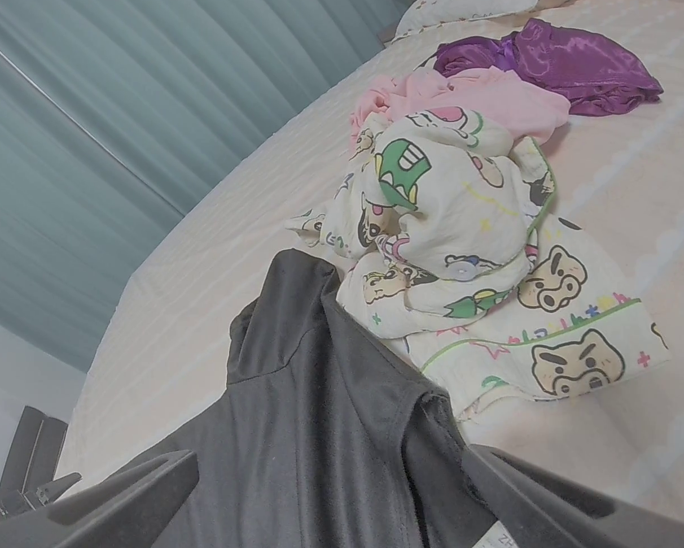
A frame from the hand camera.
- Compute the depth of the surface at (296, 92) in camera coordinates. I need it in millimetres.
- 1293 mm
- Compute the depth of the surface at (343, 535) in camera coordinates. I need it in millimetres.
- 132 mm
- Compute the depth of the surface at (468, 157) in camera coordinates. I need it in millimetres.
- 156 mm
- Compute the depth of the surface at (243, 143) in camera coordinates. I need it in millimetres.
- 1341 mm
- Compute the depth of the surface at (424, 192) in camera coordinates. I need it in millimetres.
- 150 mm
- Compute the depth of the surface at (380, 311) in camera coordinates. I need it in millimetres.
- 191 mm
